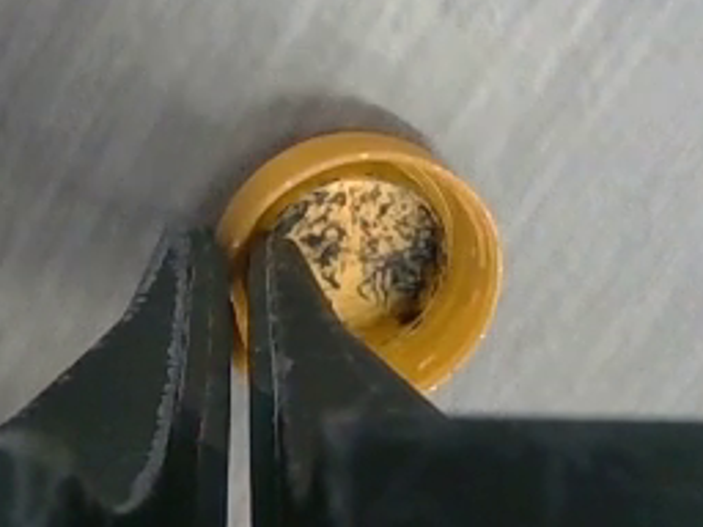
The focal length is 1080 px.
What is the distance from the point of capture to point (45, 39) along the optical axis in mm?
139

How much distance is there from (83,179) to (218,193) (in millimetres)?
19

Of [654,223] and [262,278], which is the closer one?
[262,278]

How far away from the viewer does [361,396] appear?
9.1 cm

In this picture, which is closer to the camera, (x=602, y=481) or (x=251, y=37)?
(x=602, y=481)

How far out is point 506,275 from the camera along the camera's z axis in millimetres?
171

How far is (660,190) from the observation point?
0.169 meters

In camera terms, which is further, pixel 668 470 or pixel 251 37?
pixel 251 37

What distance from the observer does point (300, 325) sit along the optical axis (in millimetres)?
110

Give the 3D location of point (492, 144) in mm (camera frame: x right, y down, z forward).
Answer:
(21, -18, 160)

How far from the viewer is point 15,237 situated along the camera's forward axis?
151 millimetres

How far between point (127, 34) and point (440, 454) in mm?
112

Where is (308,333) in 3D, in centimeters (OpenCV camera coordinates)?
(-0.4, 0.7, 10.8)

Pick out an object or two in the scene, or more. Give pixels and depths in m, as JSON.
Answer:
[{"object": "orange cap", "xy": [366, 259], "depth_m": 0.160}]

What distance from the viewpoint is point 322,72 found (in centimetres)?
14.9

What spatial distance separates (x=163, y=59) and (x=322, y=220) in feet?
0.106

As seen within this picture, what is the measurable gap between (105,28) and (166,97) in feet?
0.042

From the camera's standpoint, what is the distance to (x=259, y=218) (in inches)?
5.93
